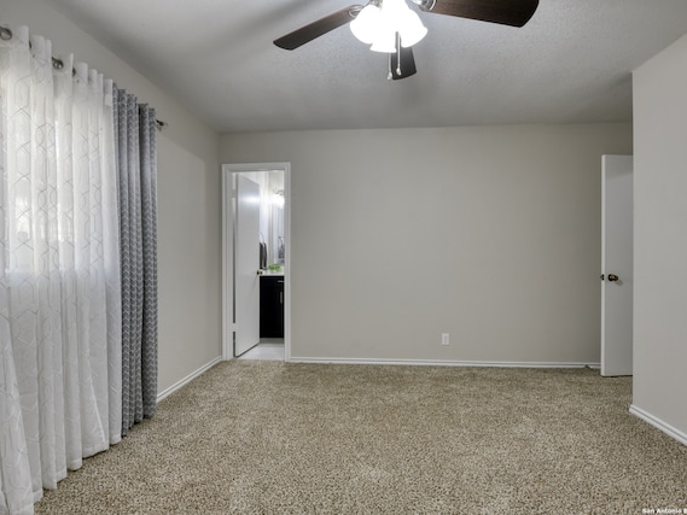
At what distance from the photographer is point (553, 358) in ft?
12.2

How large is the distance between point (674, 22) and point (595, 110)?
1326 millimetres

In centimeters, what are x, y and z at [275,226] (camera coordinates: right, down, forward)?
(-112, -52, 653)

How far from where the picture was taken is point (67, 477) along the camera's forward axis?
196cm

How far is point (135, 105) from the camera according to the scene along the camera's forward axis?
2.56 metres

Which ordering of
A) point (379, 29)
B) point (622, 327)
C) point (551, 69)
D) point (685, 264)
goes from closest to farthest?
point (379, 29) < point (685, 264) < point (551, 69) < point (622, 327)

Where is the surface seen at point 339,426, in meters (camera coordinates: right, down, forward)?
(-0.02, 1.09, 2.49)

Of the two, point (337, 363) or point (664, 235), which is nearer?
point (664, 235)

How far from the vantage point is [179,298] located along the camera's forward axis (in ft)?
10.8

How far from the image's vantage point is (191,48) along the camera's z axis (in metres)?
2.43

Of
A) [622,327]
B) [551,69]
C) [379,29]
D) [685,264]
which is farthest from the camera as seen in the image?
[622,327]

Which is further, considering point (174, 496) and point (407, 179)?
point (407, 179)

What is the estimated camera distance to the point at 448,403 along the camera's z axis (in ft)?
9.32

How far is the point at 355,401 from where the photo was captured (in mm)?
2922

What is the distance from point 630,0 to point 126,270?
3.13 m

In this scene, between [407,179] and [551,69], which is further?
[407,179]

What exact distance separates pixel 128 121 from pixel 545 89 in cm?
298

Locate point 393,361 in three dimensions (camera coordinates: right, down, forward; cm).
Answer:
(51, 105, 391)

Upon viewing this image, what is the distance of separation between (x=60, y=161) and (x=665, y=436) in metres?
3.72

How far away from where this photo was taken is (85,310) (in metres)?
2.08

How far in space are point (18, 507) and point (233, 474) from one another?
84 cm

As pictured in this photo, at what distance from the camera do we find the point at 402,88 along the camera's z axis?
116 inches

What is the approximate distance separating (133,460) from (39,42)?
212cm
